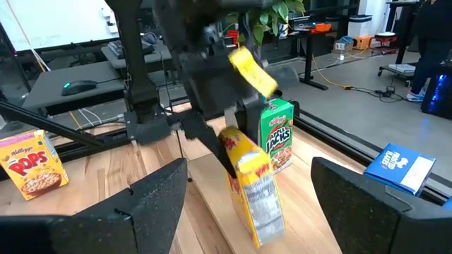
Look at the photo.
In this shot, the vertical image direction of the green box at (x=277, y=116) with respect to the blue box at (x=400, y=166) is up.
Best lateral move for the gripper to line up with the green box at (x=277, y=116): right.
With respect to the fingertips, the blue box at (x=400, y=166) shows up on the right side of the frame.
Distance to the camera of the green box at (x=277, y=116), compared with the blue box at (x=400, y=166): farther.
